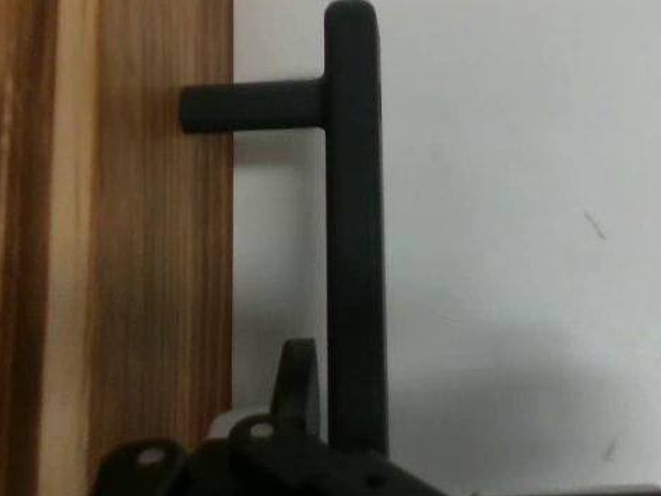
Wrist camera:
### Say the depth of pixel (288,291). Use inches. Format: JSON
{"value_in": 11.2}

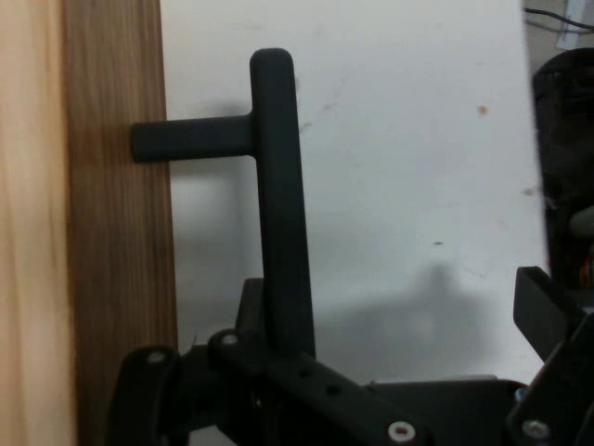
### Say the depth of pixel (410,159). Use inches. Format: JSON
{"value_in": 9.5}

